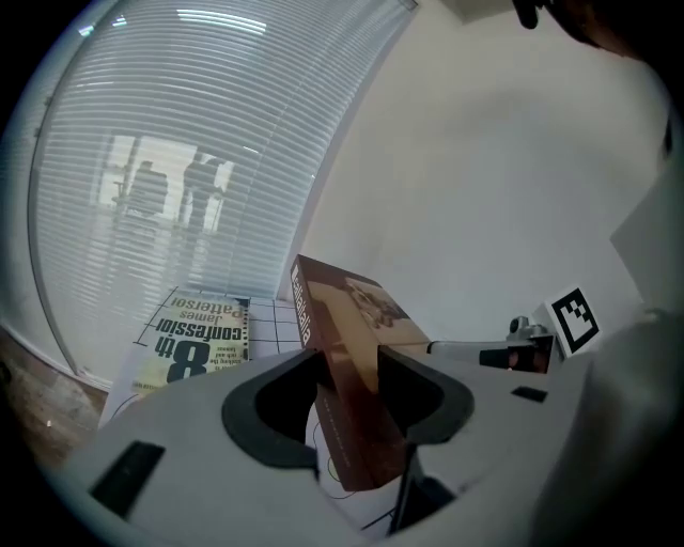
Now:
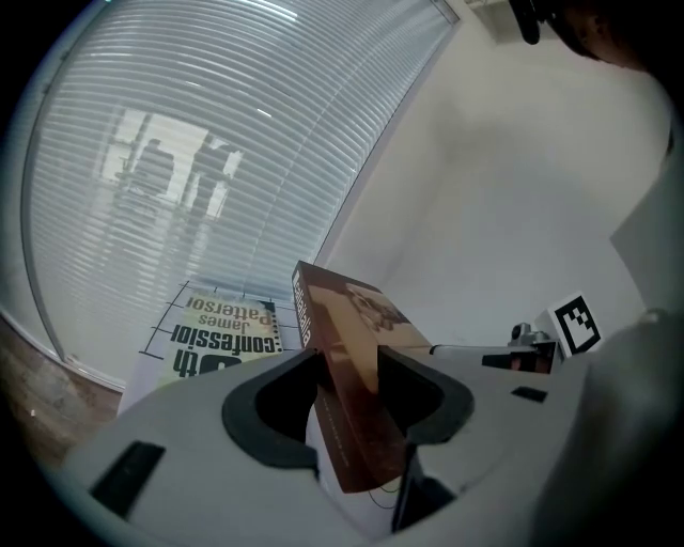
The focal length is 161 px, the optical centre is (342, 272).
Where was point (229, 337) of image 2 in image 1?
[203, 327]
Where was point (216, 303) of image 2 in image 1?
[196, 302]
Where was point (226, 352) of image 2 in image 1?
[198, 338]
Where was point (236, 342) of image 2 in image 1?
[208, 331]
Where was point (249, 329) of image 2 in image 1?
[221, 321]
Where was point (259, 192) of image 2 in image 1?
[229, 202]
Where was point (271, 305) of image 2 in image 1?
[246, 301]
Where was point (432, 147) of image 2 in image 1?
[395, 134]
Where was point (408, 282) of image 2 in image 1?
[386, 271]
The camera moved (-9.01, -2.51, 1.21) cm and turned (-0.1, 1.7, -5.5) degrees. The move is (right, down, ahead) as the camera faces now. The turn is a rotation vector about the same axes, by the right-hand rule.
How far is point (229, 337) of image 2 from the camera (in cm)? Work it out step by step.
Same point in image 1: (203, 327)
Lens distortion: too large to triangulate
Estimated depth ≈ 20.4 cm
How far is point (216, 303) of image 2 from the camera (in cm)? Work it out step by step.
Same point in image 1: (196, 302)
Lens distortion: too large to triangulate
Estimated depth ≈ 24.2 cm
